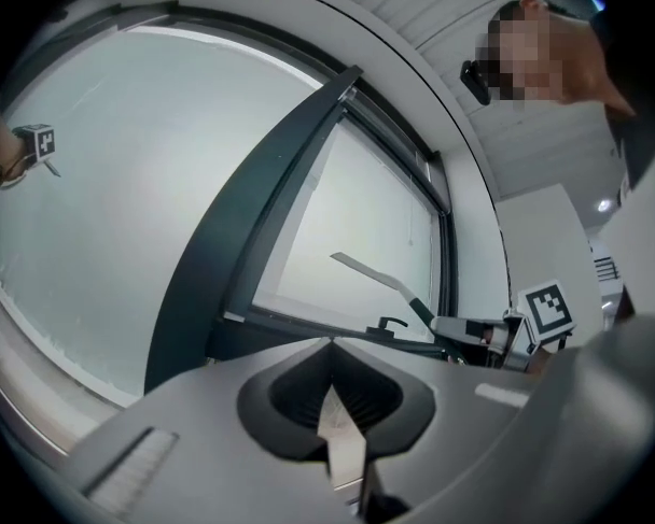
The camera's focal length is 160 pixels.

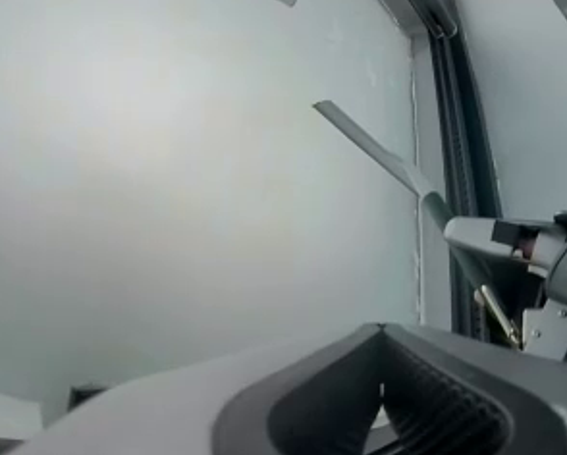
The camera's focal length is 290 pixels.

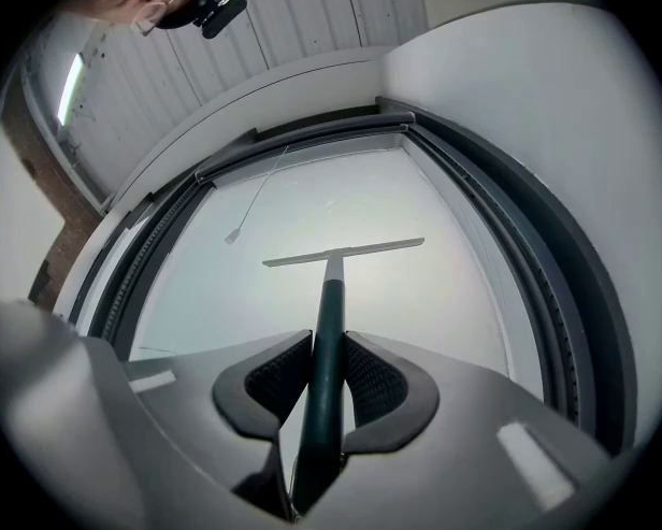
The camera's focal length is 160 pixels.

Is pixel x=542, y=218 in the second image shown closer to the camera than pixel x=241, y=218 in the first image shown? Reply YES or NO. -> NO
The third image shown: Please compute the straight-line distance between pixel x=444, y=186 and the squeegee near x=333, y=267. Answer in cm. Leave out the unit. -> 28.3
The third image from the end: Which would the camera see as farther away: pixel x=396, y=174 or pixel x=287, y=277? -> pixel x=396, y=174
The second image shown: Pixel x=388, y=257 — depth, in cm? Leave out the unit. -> 35.5
